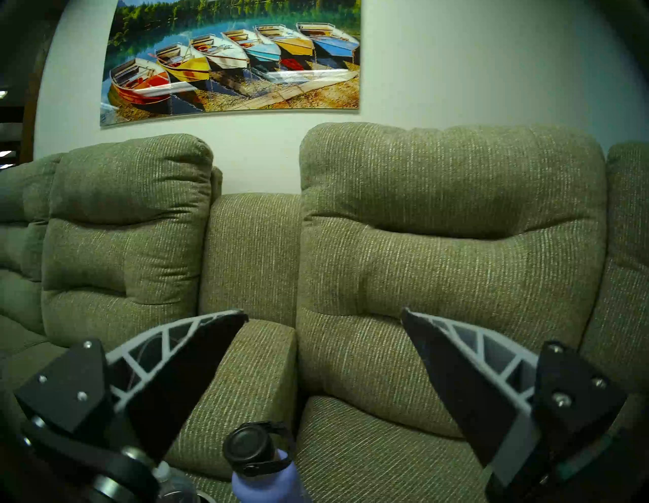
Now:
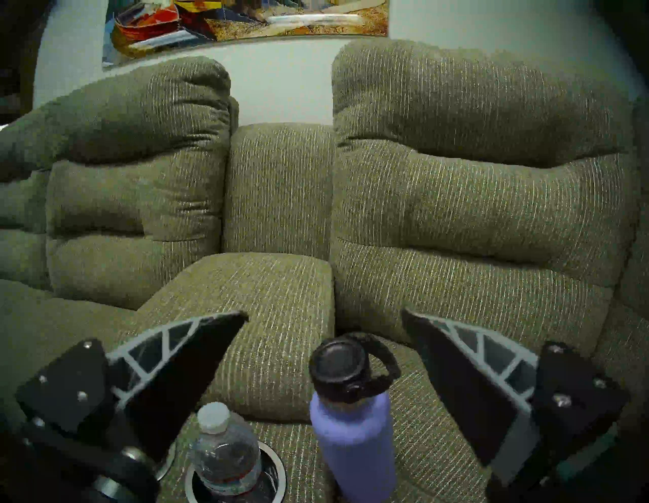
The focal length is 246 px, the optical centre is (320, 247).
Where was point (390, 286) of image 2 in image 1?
[346, 354]
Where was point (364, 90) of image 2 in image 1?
[323, 173]
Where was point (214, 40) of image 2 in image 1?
[202, 110]
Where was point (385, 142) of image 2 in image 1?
[341, 220]
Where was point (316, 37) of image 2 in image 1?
[294, 111]
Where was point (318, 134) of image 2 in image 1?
[288, 206]
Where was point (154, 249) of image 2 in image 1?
[135, 310]
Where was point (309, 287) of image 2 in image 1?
[264, 358]
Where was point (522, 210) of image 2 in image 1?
[464, 286]
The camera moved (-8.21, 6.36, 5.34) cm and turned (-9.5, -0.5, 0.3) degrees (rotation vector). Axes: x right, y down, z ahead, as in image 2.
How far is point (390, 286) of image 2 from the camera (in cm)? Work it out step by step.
In image 1: (346, 354)
Lens distortion: small
Corrected for the turn = (346, 354) rotated by (9.5, 0.5, -0.3) degrees = (347, 308)
Parallax in x = 347 - 390 = -43 px
Pixels from centre = 347 - 320 = 27 px
Depth = (focal length × move right - pixels from centre × move ahead) / parallax = (246 × (-8.21) - 27 × 5.34) / (-43) = (-2019.66 - 144.18) / (-43) = -2163.84 / (-43) = 50.3 cm
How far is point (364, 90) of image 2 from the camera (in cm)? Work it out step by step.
In image 1: (323, 173)
Lens distortion: too large to triangulate
Estimated depth ≈ 49.6 cm
